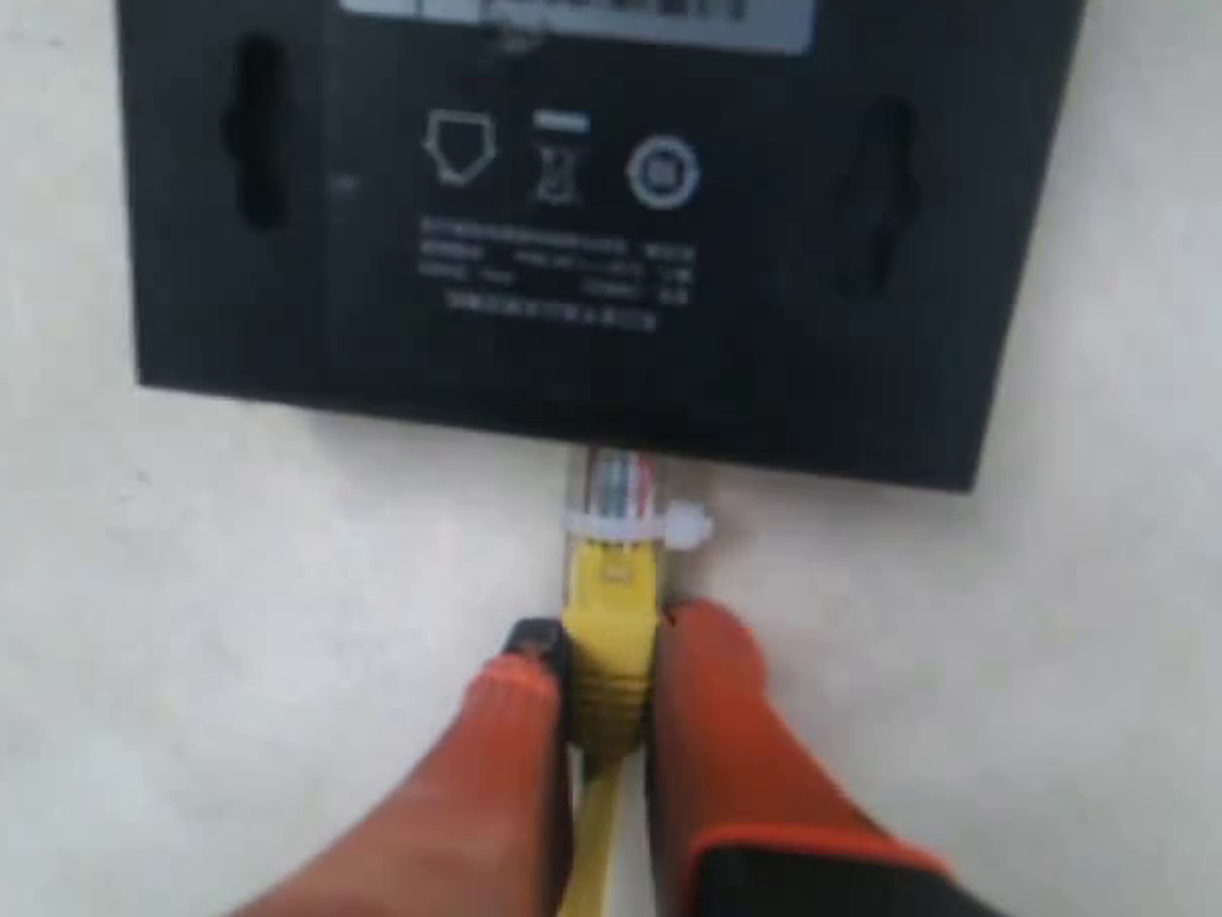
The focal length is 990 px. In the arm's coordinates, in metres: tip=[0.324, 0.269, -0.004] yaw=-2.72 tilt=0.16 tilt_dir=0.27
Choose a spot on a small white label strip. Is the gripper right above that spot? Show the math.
Small white label strip: at (725, 15)
Spot straight below the gripper: (616, 689)
Gap right in the picture ≈ 0.008 m
Gap up in the picture ≈ 0.075 m
Picture right, in the arm's axes = (cos(yaw), sin(yaw)) = (cos(-2.72), sin(-2.72)) = (-0.912, -0.409)
Picture up, in the arm's axes = (-sin(yaw), cos(yaw)) = (0.409, -0.912)
Move = gap right × picture right + gap up × picture up = 0.008 × (-0.912, -0.409) + 0.075 × (0.409, -0.912) = (0.023, -0.072) m
New position = tip + move = (0.324, 0.269) + (0.023, -0.072) = (0.347, 0.197) m
Length of the move = √(0.023² + (-0.072)²) = 0.076 m
Lined up (within 0.02 m)? 0.076 ≥ 0.02, so no
